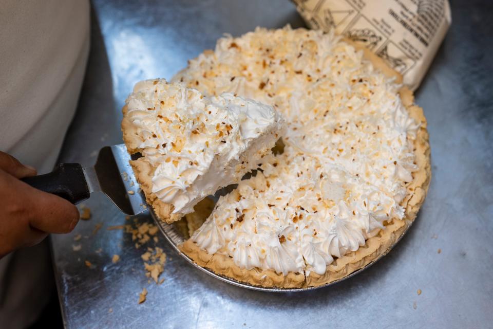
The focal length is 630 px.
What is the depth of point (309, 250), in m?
0.56
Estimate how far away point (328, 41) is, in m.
0.65
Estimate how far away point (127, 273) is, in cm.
62.5
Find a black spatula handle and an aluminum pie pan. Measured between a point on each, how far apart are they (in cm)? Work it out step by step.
Black spatula handle: at (62, 182), depth ≈ 52.1 cm
Aluminum pie pan: at (179, 239), depth ≈ 58.8 cm
Gap across the image ≈ 10.6 cm
Depth gap = 58.8 - 52.1 = 6.7 cm
Distance = √(gap across the image² + depth gap²) = √(10.6² + 6.7²) = 12.5 cm
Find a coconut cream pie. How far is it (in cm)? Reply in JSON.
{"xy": [317, 164], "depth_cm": 59.1}
